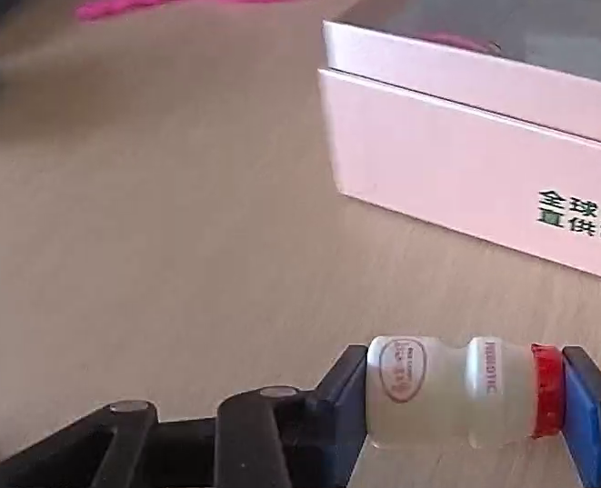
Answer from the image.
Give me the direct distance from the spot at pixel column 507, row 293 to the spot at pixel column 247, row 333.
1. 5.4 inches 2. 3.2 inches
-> 2.
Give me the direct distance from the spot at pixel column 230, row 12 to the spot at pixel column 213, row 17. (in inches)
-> 0.4 inches
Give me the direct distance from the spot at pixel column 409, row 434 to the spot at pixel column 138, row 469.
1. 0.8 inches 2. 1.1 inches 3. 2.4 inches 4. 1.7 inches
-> 3.
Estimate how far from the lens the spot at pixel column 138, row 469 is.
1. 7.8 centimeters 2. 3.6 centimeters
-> 1.
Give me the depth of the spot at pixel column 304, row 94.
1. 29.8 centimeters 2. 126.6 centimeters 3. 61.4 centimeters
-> 1.
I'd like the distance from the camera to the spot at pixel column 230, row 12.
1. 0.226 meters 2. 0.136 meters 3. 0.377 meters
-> 3.
